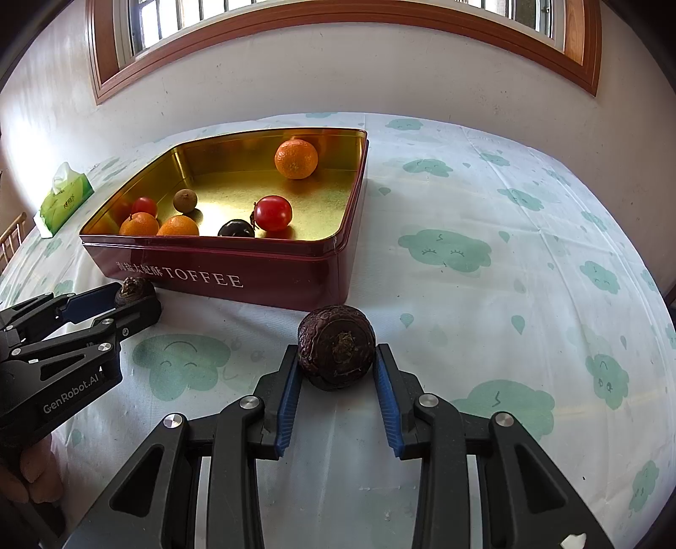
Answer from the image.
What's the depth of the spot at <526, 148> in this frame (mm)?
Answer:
367 millimetres
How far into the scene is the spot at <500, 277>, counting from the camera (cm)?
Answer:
16.0 centimetres
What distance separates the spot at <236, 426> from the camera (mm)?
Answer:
64 millimetres
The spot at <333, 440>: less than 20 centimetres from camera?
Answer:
yes
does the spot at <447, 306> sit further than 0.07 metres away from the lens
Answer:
yes
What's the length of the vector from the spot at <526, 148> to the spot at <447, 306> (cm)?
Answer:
48.4 centimetres
